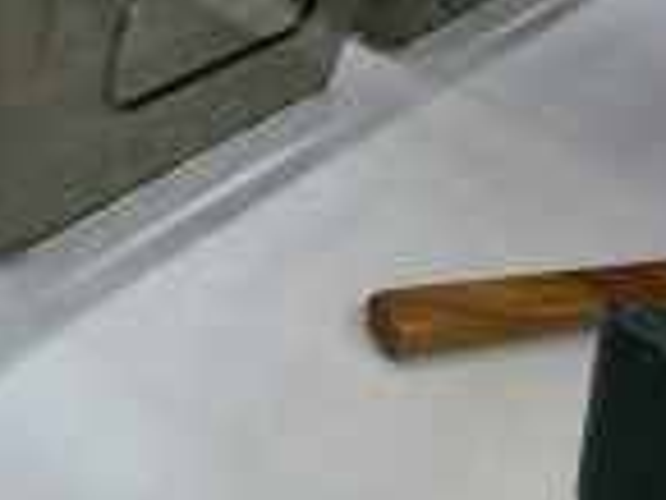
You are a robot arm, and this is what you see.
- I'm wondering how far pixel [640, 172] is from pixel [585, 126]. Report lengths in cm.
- Just about 2.6 centimeters.
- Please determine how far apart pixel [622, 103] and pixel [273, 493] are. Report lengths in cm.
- 23.0 centimeters or so.
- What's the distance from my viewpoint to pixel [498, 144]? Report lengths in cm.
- It's roughly 33.2 centimeters from the lens.
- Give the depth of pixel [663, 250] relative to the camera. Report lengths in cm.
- Looks like 30.9 centimeters.
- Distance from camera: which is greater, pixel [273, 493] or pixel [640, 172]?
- Pixel [640, 172] is the farther one.
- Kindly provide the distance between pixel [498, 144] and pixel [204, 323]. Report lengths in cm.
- 13.7 centimeters
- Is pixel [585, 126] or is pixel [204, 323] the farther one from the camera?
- Pixel [585, 126] is more distant.
